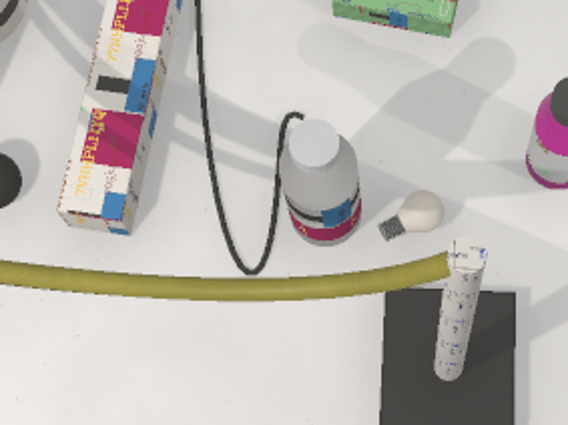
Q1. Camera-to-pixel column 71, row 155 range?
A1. about 37.9 inches

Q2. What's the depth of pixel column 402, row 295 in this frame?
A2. about 37.1 inches

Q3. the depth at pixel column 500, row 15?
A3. about 39.8 inches

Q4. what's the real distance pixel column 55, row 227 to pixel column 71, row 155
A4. about 2.3 inches

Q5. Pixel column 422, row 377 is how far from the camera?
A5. about 36.5 inches

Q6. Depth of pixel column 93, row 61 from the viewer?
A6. about 38.6 inches

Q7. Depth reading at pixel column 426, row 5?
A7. about 38.9 inches

